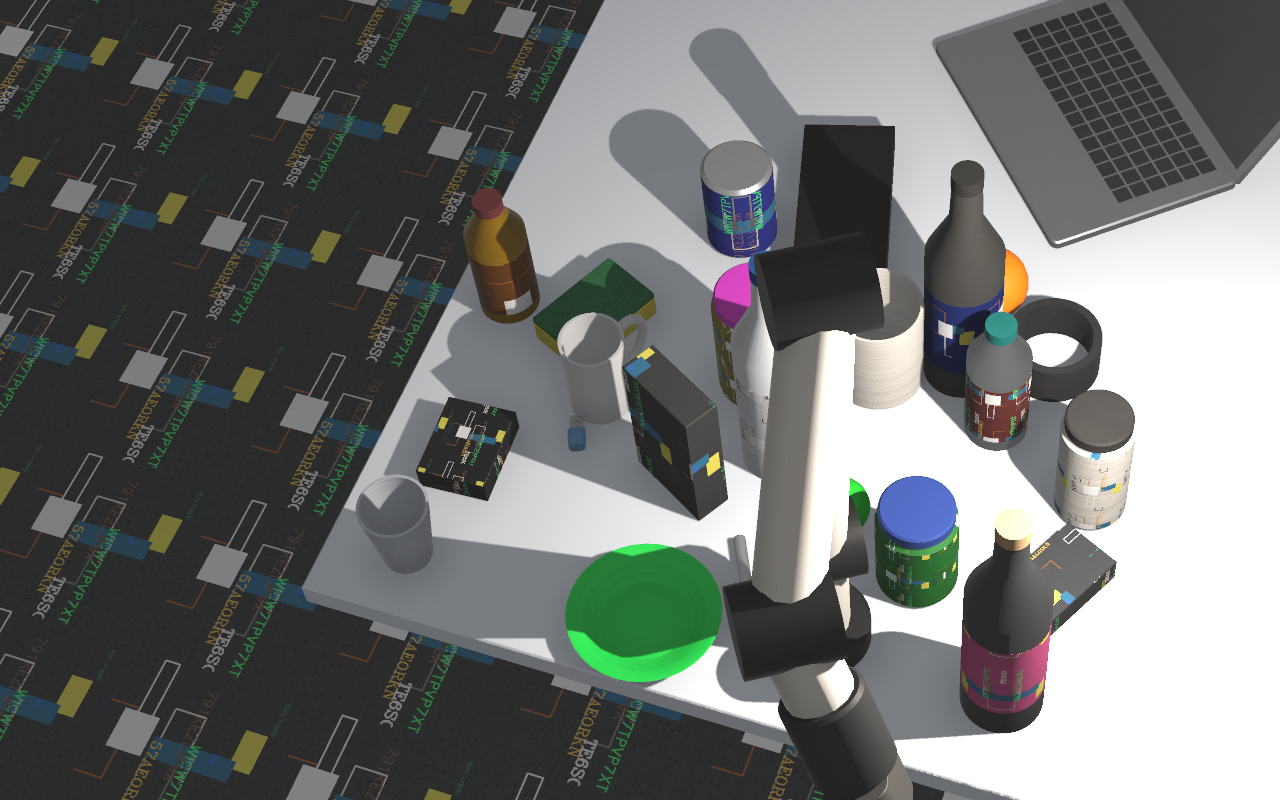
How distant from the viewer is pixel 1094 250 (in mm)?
2371

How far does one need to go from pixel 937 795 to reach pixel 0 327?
159.4 cm

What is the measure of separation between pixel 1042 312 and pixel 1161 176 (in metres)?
0.236

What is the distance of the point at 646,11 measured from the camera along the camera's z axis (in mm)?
2625

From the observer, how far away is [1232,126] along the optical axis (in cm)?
239.5

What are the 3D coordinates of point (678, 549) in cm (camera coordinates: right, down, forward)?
(3.7, 14.3, 219.1)

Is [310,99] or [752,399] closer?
[752,399]

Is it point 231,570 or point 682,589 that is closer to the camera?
point 682,589

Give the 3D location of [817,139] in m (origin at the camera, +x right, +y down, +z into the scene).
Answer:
(0.189, -0.277, 2.445)

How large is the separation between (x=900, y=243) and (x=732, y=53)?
0.331 meters

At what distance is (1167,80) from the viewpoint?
2475mm

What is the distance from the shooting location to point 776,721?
82.78 inches

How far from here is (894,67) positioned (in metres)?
2.540

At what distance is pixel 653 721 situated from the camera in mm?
3019

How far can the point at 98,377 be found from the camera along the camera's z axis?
342.9 centimetres

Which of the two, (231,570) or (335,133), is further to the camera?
(335,133)

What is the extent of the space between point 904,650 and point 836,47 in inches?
30.00
